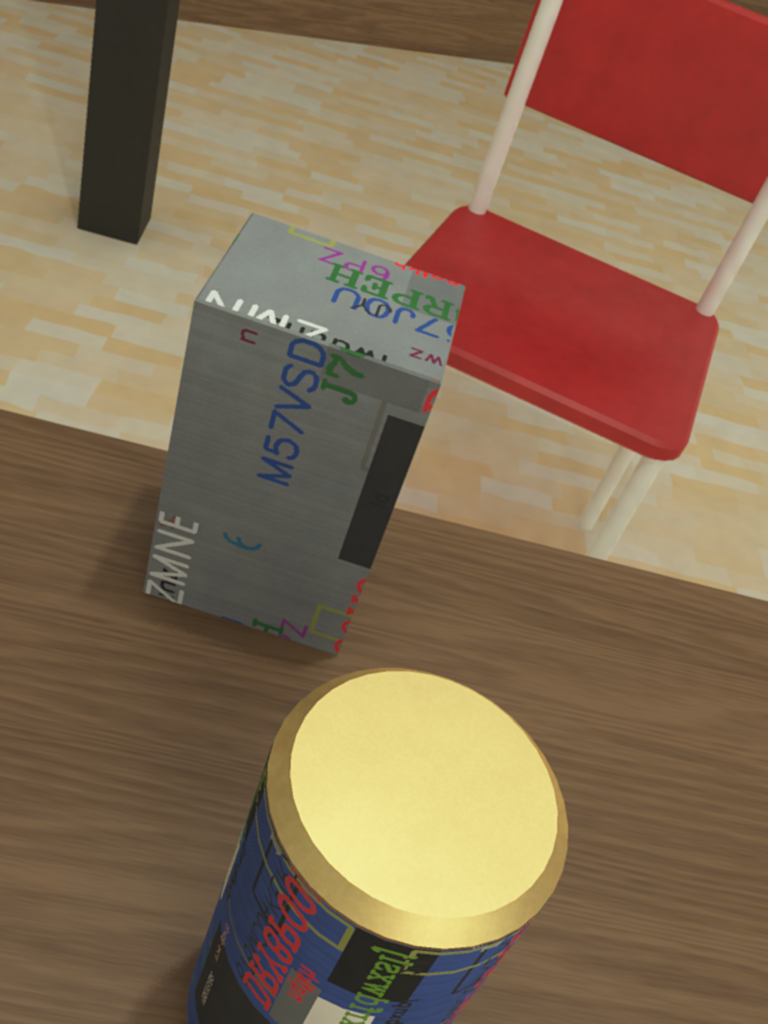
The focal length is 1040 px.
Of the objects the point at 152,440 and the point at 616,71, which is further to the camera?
the point at 152,440

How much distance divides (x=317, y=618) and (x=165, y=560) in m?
0.059

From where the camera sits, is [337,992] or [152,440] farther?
[152,440]

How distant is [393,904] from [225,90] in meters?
2.921

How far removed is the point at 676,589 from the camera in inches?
18.84

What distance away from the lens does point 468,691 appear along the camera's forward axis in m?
0.238

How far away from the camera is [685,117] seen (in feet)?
4.687

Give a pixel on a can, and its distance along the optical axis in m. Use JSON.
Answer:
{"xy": [382, 859], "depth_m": 0.202}

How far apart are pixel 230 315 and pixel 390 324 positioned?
1.99 inches

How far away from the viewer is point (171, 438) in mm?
342

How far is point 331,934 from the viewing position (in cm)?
20.1

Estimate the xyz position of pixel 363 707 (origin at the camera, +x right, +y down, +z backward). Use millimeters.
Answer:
(-4, 43, -227)

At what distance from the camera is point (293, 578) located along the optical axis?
37.3 cm

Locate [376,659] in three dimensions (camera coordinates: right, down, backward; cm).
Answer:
(-0.3, 5.7, -40.0)

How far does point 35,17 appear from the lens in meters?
2.825

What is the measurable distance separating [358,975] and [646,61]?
4.711 ft

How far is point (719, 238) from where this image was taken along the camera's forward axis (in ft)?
9.864

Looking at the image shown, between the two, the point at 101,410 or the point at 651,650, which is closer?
the point at 651,650
